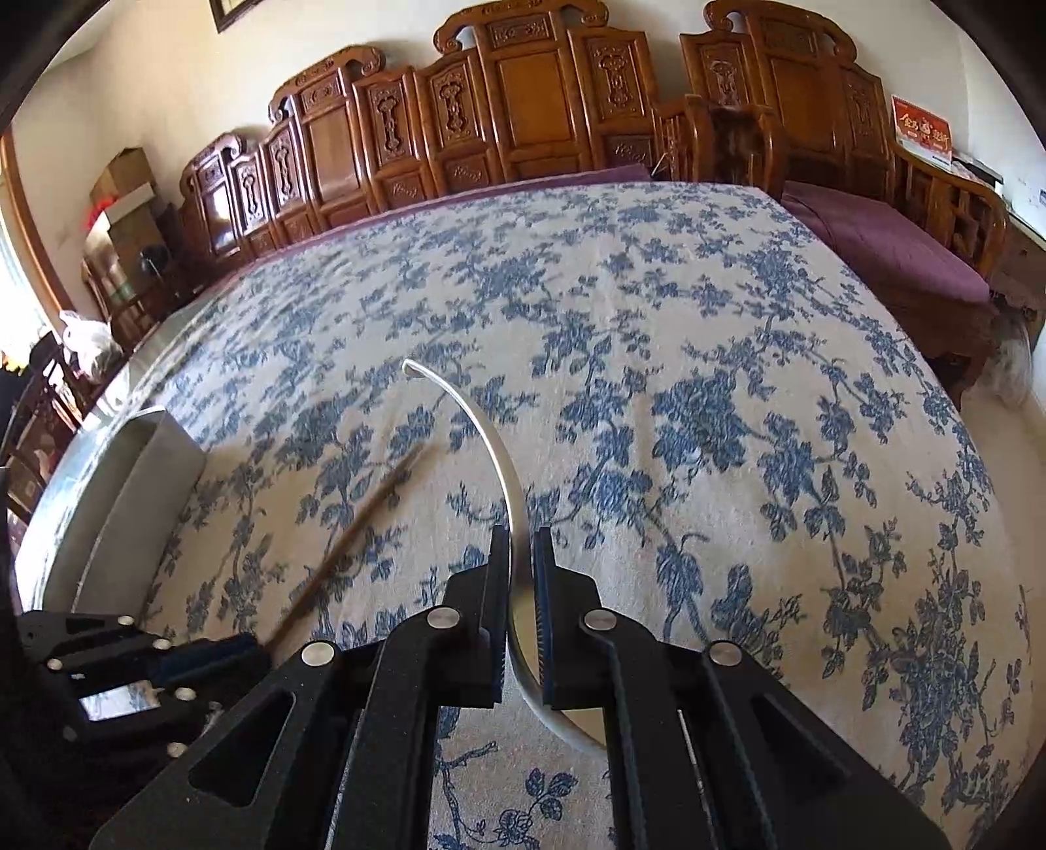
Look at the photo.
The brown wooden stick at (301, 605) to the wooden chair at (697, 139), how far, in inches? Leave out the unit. 28.0
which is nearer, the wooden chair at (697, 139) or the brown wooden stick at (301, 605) brown wooden stick
